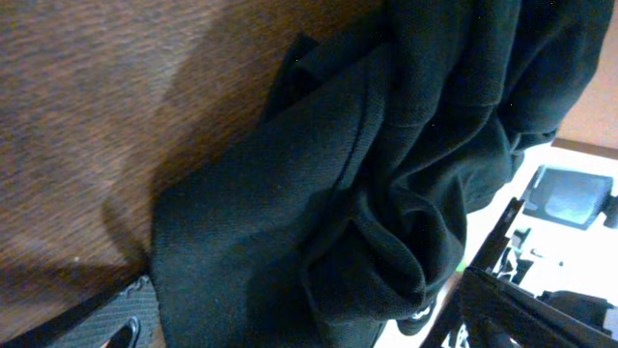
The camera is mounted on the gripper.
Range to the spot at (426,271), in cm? 12.0 centimeters
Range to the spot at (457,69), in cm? 10.3 centimeters
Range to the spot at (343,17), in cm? 12.0 centimeters
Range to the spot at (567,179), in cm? 224.6 centimeters
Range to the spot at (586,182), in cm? 216.5 centimeters
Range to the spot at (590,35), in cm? 16.5 centimeters
